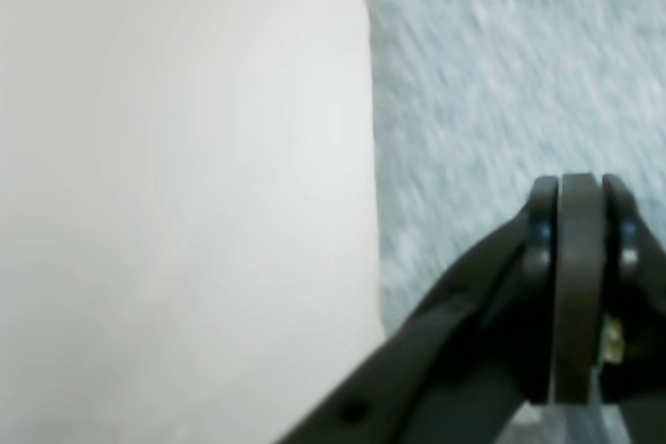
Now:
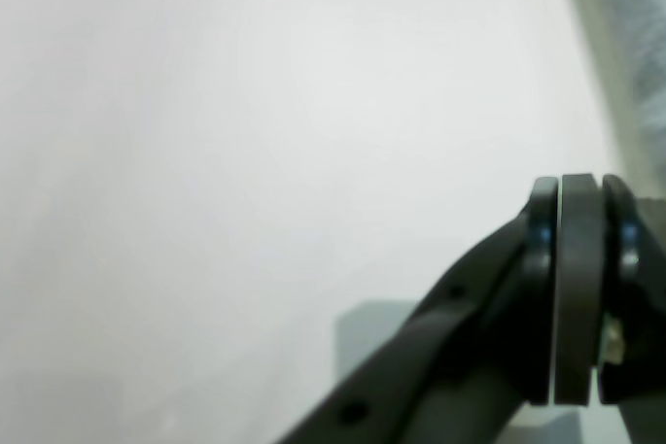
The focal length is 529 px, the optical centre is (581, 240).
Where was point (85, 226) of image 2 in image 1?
[182, 310]
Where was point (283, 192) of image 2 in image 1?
[351, 282]
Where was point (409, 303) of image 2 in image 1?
hidden
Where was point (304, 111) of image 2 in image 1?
[373, 213]
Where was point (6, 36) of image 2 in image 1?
[129, 152]
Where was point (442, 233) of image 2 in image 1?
hidden
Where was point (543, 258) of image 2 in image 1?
on the gripper
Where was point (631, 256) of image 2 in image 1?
on the gripper
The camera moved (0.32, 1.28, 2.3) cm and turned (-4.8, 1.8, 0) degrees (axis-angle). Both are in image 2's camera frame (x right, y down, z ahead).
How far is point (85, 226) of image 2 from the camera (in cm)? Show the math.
In image 1: (182, 310)
Lens distortion: too large to triangulate
Estimated depth ≈ 14.8 cm
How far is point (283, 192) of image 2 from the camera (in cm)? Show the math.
In image 1: (351, 282)
Lens distortion: small
Corrected for the turn = (351, 282) rotated by (4.8, -1.8, 0) degrees = (332, 238)
Parallax in x = 332 − 283 = 49 px
Pixels from centre = 332 − 581 = -249 px
Depth = (focal length × move right − pixels from centre × move ahead) / parallax = (529 × 0.32 − (-249) × 2.3) / 49 = (169.28 − (-572.7)) / 49 = 741.98 / 49 = 15.1 cm
